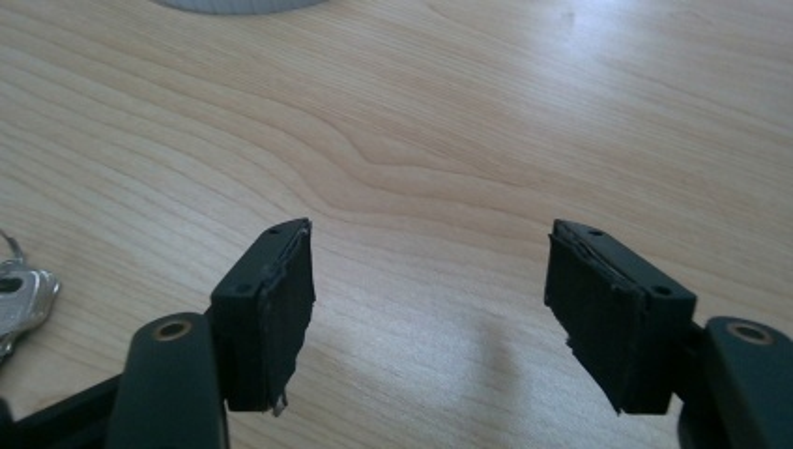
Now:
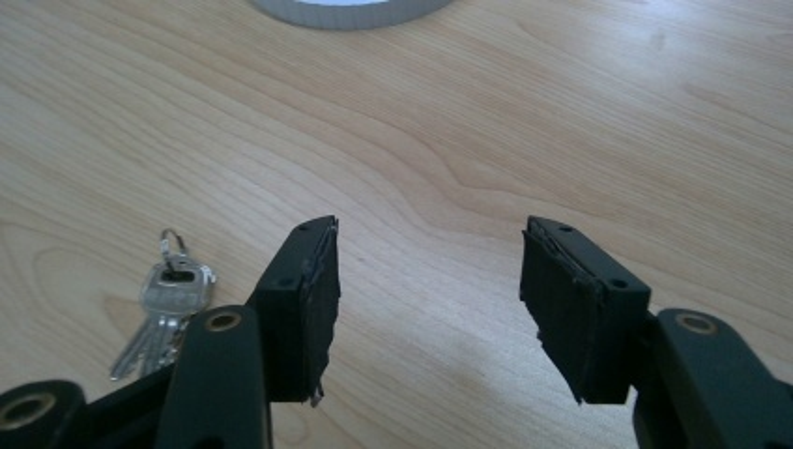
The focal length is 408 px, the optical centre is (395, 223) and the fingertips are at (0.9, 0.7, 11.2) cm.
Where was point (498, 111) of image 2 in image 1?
[408, 86]
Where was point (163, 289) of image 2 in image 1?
out of view
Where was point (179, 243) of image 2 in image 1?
[12, 246]
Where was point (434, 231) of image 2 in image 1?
[337, 212]
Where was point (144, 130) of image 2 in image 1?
out of view
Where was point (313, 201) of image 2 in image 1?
[194, 189]
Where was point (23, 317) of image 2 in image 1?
out of view
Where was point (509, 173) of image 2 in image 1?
[422, 147]
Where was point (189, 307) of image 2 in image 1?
[11, 322]
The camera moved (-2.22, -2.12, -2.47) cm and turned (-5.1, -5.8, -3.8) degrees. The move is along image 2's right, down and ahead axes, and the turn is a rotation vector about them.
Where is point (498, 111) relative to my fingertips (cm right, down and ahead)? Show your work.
Match in image 1: (408, 86)
Lens distortion: small
With the camera's turn undone = (408, 86) rotated by (5.1, 5.8, 3.8) degrees = (462, 45)
Shift in y = 45 − 111 = -66 px
Pixels from centre = 45 − 223 = -178 px
Depth = (focal length × move down − pixels from centre × move ahead) / shift = (408 × (-2.12) − (-178) × (-2.47)) / (-66) = (-864.96 − 439.66) / (-66) = -1304.62 / (-66) = 19.8 cm
Right of the camera = (x − centre x) × depth / focal length = (498 − 395) × 19.8 / 408 = 5.0 cm
Down from the camera = (y − centre y) × depth / focal length = (111 − 223) × 19.8 / 408 = -5.4 cm
From the fingertips = (right, down, depth) − fingertips = (5.0, -5.4, 19.8) − (0.9, 0.7, 11.2) = (4.1, -6.1, 8.6) cm
Is that point where the fingertips would close? no
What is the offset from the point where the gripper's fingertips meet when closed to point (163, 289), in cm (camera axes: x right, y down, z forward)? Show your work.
Match in image 1: out of view, so can't triangulate
Depth ≈ 15.6 cm
Right of the camera = (x − centre x) × depth / focal length = (163 − 395) × 15.6 / 408 = -8.9 cm
Down from the camera = (y − centre y) × depth / focal length = (289 − 223) × 15.6 / 408 = 2.5 cm
From the fingertips = (right, down, depth) − fingertips = (-8.9, 2.5, 15.6) − (0.9, 0.7, 11.2) = (-9.8, 1.8, 4.4) cm
Is that point where the fingertips would close? no
